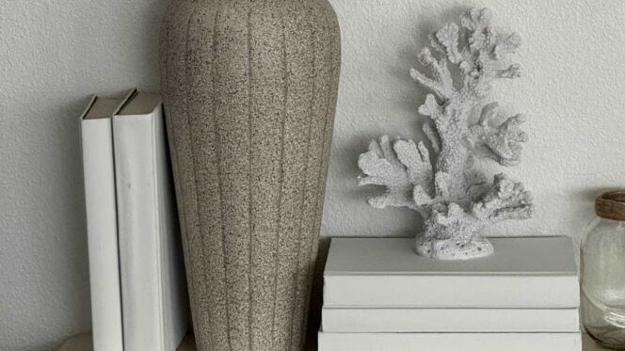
Relative to the camera, the white hardcover book at (x=104, y=231) sits at a depth of 4.7 feet.
The estimated depth of the speckled ceramic vase at (x=249, y=119) from the camera is 4.6 feet.
Relative to the camera, the white coral sculpture at (x=456, y=143) sits at a depth of 4.9 feet.
